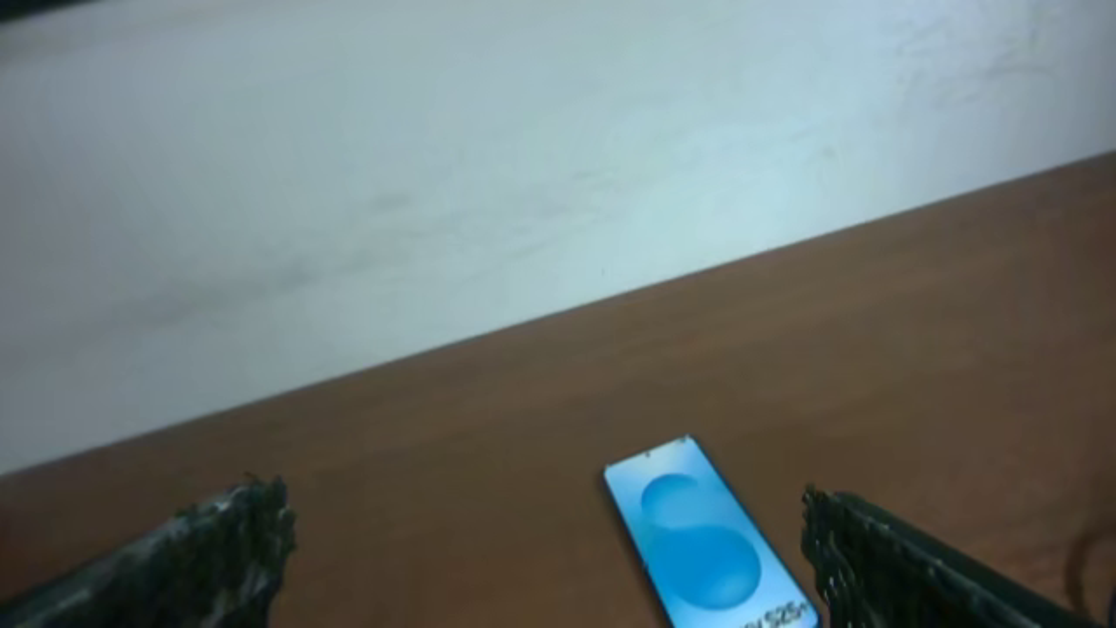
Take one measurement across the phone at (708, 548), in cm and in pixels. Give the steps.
Physical span ≈ 7.5 cm
Edges: (655, 587), (750, 519)
Span in pixels = √((750 − 655)² + (587 − 519)²) = 117 px
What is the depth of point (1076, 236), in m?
0.549
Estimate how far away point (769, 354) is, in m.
0.502
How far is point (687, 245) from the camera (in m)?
0.633
